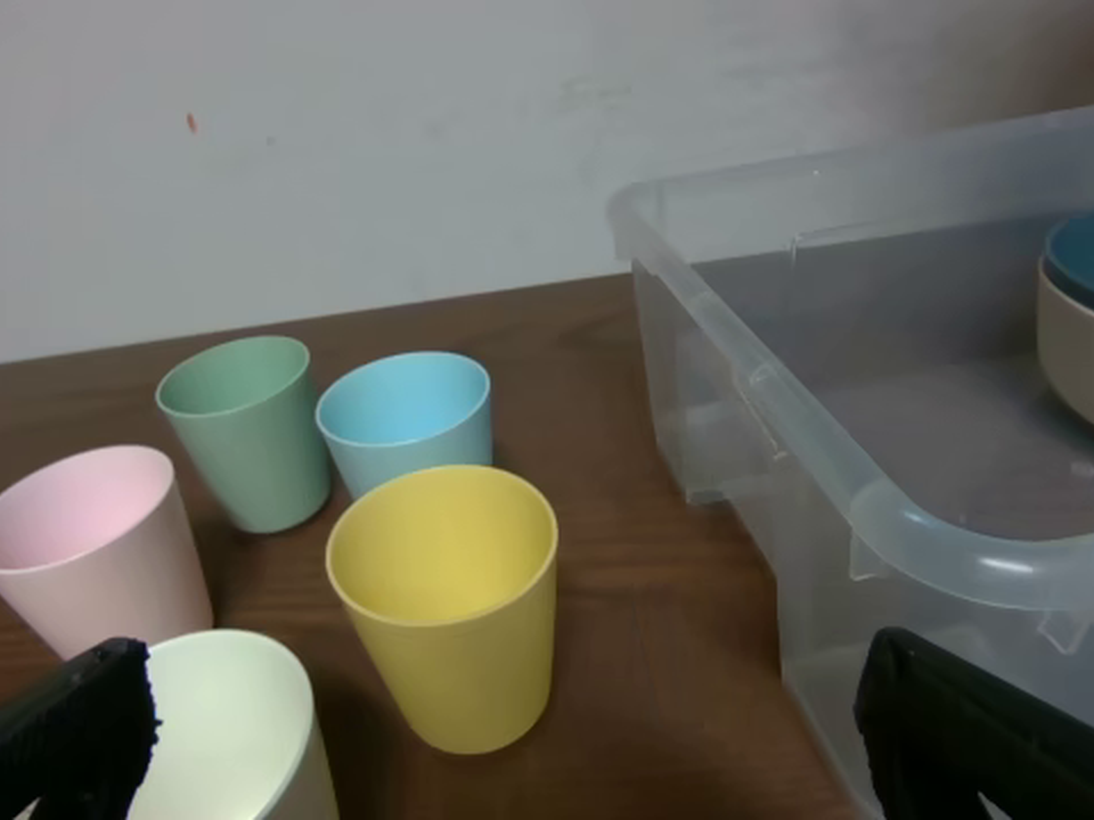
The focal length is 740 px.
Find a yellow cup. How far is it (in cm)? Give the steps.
Position in the image: (443, 545)
Endpoints: (435, 745), (444, 467)
Span in pixels = sqrt((444 - 435)^2 + (745 - 467)^2) = 278 px
Real span ≈ 9.9 cm
Distance = focal length * real span / span in pixels = 740 * 9.9 / 278 = 26.4 cm
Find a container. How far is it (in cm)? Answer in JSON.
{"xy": [883, 376], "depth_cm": 41.7}
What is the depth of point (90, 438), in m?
0.496
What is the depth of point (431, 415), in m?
0.354
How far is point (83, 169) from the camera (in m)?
0.543
